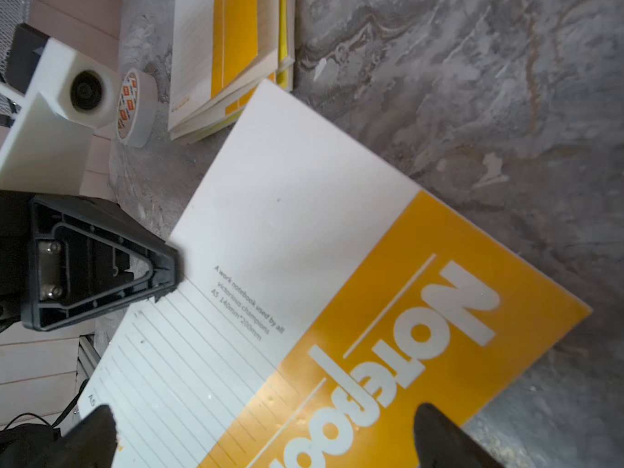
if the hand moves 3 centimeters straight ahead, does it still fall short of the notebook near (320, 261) Yep
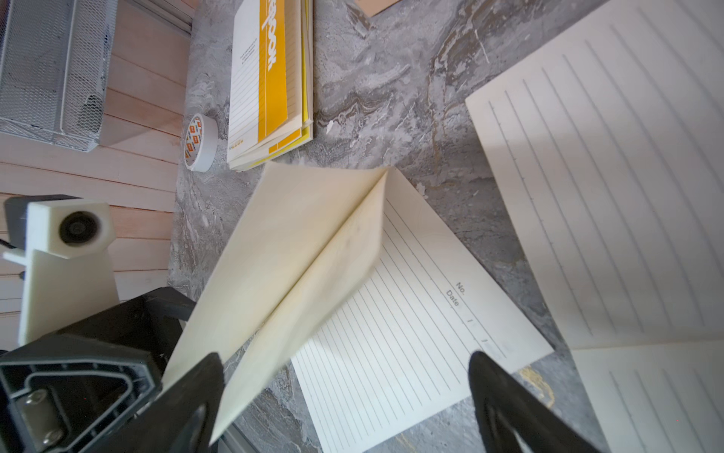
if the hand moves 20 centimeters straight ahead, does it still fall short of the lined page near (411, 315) Nope
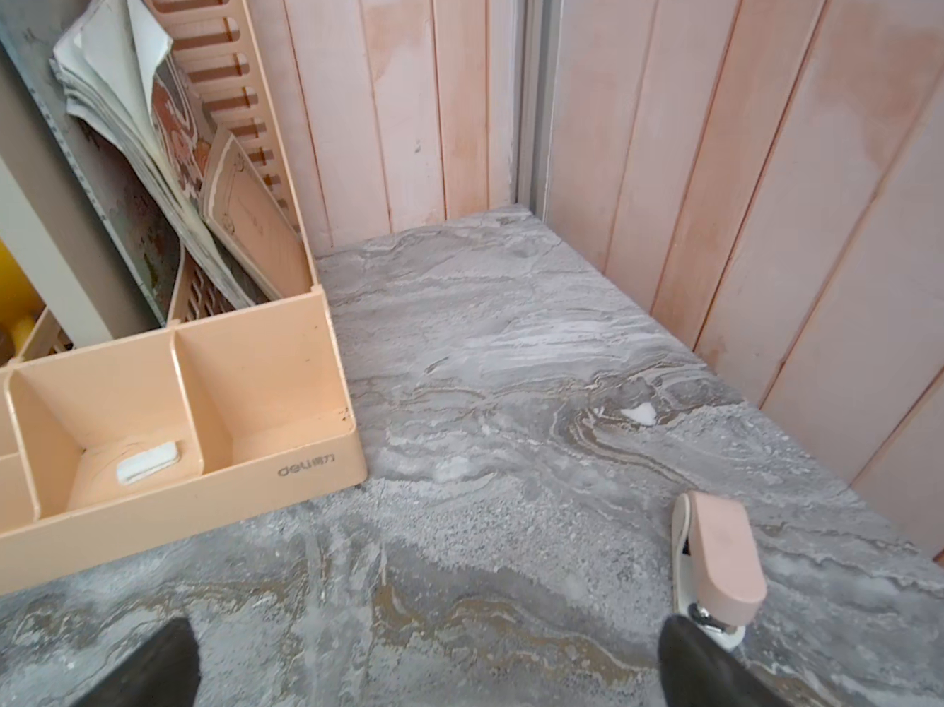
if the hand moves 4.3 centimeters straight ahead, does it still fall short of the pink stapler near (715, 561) Yep
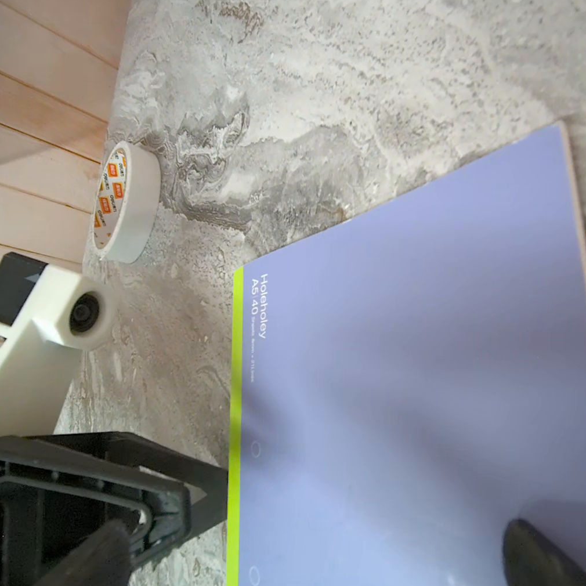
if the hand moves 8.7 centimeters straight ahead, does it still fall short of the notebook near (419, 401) Nope
